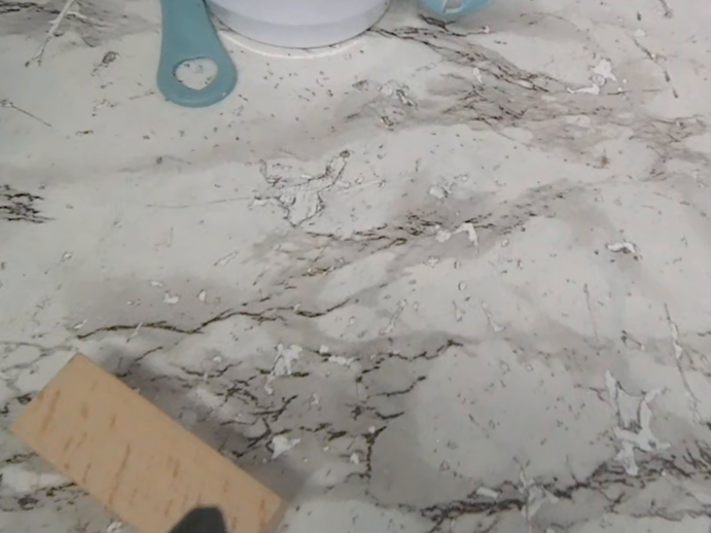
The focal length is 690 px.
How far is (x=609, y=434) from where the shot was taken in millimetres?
228

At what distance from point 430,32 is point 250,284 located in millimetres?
142

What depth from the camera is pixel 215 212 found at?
0.26 m

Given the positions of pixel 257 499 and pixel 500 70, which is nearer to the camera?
pixel 257 499

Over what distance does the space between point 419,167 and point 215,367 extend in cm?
10.4

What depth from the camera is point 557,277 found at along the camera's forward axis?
0.25 meters

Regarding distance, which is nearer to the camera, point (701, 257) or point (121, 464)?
point (121, 464)

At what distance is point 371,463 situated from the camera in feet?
0.74

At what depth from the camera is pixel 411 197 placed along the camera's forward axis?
26.9cm

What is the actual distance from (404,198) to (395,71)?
0.209 ft

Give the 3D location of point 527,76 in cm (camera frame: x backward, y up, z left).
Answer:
(-30.1, 8.2, -8.0)

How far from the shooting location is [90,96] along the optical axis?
0.29 metres

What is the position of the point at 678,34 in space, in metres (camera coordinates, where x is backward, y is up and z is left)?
(-0.319, 0.109, -0.164)

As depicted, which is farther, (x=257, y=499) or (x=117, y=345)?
(x=117, y=345)

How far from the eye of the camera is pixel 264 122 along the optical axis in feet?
0.94

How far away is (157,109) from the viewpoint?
28.6 centimetres

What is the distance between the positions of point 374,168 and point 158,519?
134 millimetres

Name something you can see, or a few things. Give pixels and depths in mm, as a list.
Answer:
- loose wood block [147, 455]: 211 mm
